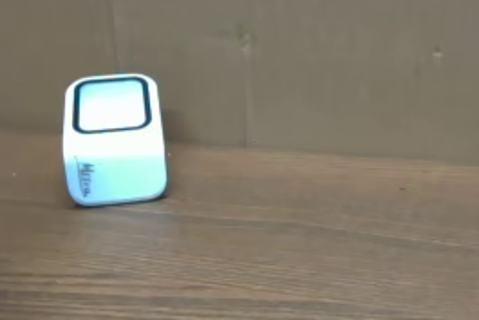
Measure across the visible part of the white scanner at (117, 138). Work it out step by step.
Real span ≈ 8.6 cm
Endpoints: (64, 143), (161, 135)
Span in the image = √((161 − 64)² + (143 − 135)²) = 97 px
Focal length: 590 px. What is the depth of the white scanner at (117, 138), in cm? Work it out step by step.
Depth = focal length × real span / span in the image = 590 × 8.6 / 97 = 52.3 cm
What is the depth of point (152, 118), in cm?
54.8
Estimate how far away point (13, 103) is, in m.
0.715
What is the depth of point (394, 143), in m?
0.615
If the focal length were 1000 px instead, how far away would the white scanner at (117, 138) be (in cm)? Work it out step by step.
Depth = focal length × real span / span in the image = 1000 × 8.6 / 97 = 88.7 cm
